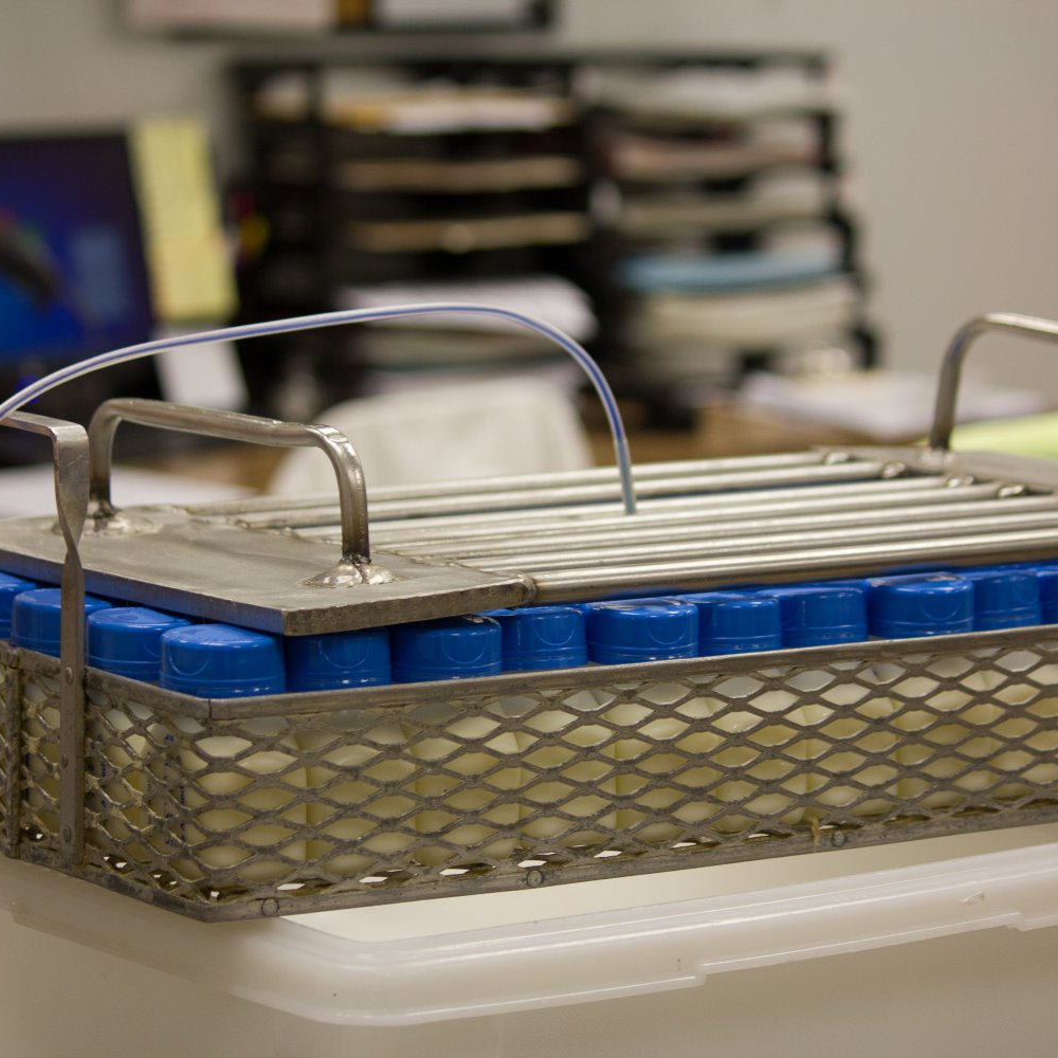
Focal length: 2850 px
For this image, determine the depth of the blue bottle cap at <221, 661>.
110.0 centimetres
Need depth of the metal rod on lid at <723, 528> from the camera.
122.6 centimetres
How far away from the viewer does the point at <832, 589> sit?
117.4 centimetres
What's the as-the-crow-flies distance from the blue bottle cap at <221, 661> to the metal rod on lid at <723, 528>?
24.4 centimetres
I'd like the distance from the camera to the plastic bottle at <231, 755>.
110.7 centimetres
How far back from the lens is the point at <143, 735>?
111.5 centimetres
If I'm looking through this camera, how far away is the point at <639, 825>?
115.6 centimetres
